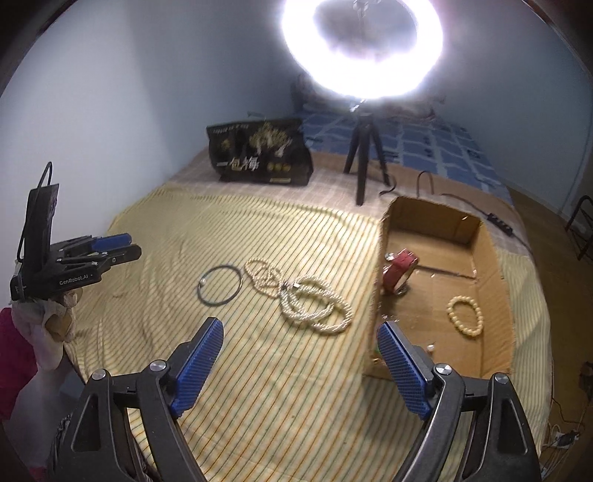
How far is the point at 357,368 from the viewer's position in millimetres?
223

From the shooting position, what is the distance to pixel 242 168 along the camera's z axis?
48.2 cm

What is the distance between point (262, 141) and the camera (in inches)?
16.97

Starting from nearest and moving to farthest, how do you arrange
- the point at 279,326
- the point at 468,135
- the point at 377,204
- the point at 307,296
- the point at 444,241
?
1. the point at 279,326
2. the point at 307,296
3. the point at 444,241
4. the point at 377,204
5. the point at 468,135

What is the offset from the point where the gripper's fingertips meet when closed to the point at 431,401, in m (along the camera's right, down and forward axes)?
(0.045, 0.014, -0.071)

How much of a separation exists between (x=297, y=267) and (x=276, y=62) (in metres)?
1.049

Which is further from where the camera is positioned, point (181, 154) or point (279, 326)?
point (181, 154)

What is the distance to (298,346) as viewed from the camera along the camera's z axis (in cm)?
24.8

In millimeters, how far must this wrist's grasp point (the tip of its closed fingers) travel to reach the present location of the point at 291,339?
139

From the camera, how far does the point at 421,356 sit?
7.9 cm

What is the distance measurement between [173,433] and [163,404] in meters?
0.013

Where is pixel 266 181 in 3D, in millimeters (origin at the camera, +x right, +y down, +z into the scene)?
(-70, -171, 491)

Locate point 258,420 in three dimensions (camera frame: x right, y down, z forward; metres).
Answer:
(-0.042, 0.171, 0.192)

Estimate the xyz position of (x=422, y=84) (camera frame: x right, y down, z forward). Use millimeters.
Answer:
(562, -778, 687)

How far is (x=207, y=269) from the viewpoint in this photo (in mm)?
336

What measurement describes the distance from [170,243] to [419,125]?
1.165 meters

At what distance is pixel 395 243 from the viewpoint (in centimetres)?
33.2

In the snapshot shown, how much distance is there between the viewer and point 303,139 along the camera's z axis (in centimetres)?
40.7

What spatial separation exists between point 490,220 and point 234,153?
59.9 cm

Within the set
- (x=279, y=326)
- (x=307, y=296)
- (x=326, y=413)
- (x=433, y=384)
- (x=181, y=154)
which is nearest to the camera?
(x=433, y=384)

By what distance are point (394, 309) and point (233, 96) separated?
87.4cm

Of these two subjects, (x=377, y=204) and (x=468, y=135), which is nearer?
(x=377, y=204)

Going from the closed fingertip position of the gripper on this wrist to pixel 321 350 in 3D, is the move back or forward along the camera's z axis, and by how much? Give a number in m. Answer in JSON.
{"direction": "forward", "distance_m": 0.113}

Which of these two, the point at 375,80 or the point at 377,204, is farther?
the point at 377,204

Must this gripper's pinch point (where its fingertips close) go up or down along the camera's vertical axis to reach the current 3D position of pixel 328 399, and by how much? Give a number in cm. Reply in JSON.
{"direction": "down", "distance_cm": 11.1}

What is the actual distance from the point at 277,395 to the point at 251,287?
5.89 inches

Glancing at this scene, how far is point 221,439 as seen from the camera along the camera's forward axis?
17.6 centimetres
